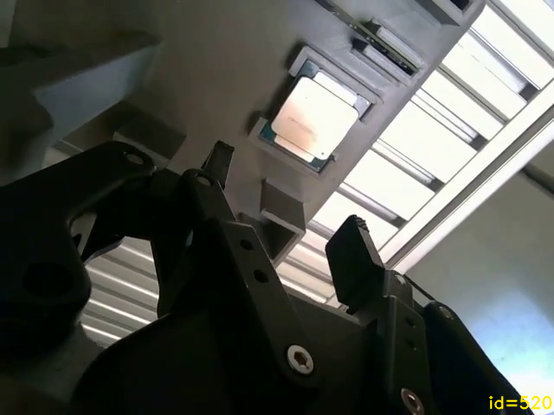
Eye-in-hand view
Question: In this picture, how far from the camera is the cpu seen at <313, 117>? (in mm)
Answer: About 204mm from the camera.

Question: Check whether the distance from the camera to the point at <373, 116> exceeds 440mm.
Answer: No.

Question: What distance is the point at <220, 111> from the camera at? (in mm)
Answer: Somewhere near 216mm.

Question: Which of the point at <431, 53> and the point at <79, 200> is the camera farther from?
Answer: I'd go with the point at <431, 53>.

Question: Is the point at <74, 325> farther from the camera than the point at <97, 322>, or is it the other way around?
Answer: The point at <97, 322> is further away.

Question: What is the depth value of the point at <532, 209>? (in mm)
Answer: Its depth is about 1238mm.

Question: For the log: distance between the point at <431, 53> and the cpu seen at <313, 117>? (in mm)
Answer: Roughly 77mm.

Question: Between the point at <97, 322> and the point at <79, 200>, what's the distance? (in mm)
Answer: I get 309mm.

